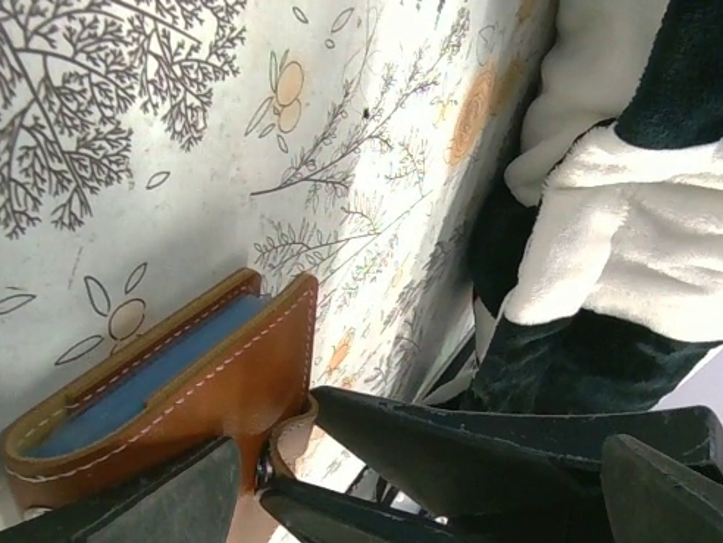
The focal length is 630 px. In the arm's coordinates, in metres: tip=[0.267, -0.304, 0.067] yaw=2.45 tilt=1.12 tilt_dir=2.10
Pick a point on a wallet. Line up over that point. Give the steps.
Wallet: pixel (207, 381)
Where the gripper would land: (278, 368)
Error right in the picture ≈ -0.015 m
Error up in the picture ≈ 0.024 m, ignoring height (the point only appears below the landing spot because of the viewpoint)
Picture right, in the arm's axes = (cos(yaw), sin(yaw)) = (cos(2.45), sin(2.45)) = (-0.770, 0.638)
Picture up, in the arm's axes = (-sin(yaw), cos(yaw)) = (-0.638, -0.770)
Move = error right * picture right + error up * picture up = -0.015 * (-0.770, 0.638) + 0.024 * (-0.638, -0.770) = (-0.004, -0.028) m
New position = tip + move = (0.267, -0.304) + (-0.004, -0.028) = (0.263, -0.332) m
Distance to move = sqrt((-0.004)^2 + (-0.028)^2) = 0.028 m
Lined up before moving (within 0.02 m)? 0.028 >= 0.02, so no
